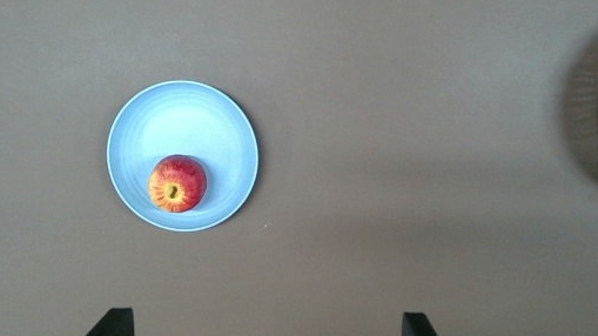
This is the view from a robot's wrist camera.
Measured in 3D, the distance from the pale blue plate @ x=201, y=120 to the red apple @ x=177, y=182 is 9.5 centimetres.
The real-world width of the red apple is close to 7.0 centimetres.
